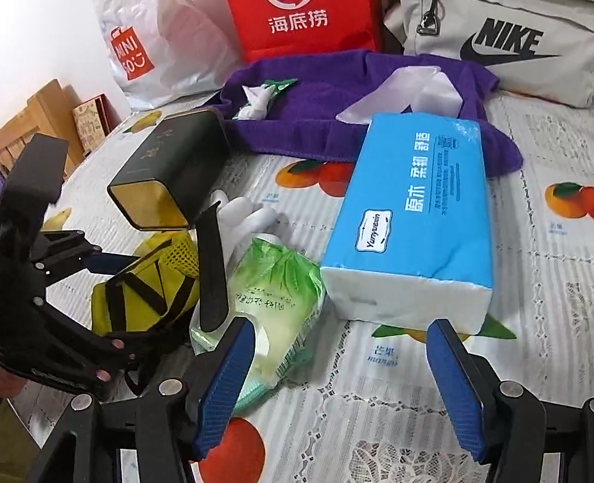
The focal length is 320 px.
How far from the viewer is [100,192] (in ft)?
1.295

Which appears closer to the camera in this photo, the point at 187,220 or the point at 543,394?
the point at 543,394

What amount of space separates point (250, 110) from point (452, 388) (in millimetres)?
358

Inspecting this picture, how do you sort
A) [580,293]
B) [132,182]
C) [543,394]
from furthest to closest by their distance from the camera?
[132,182], [580,293], [543,394]

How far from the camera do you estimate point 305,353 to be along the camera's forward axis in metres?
0.181

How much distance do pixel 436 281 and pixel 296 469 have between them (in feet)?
0.407

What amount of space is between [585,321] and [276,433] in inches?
8.15

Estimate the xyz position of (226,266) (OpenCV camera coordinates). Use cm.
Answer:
(-4.5, 1.6, 20.3)

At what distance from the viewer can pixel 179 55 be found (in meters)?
0.445

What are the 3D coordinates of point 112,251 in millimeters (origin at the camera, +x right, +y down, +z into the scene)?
(-195, 10, 302)

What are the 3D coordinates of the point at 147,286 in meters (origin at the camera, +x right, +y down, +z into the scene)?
(-0.114, 0.033, 0.225)

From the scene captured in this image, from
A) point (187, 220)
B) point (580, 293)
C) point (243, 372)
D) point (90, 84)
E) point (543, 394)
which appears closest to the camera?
point (243, 372)

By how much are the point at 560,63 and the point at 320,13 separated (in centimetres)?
35.0

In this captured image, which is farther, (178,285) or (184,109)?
(184,109)

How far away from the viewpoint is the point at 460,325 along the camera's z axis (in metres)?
0.161

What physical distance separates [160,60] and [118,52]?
0.102m

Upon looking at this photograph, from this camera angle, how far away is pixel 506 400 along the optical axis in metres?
0.061

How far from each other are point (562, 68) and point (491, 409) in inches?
17.87

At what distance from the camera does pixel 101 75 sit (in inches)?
28.43

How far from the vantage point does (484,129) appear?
0.234 meters

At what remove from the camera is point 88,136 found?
83.7 centimetres

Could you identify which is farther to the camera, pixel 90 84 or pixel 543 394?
pixel 90 84

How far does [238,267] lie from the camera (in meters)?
0.199
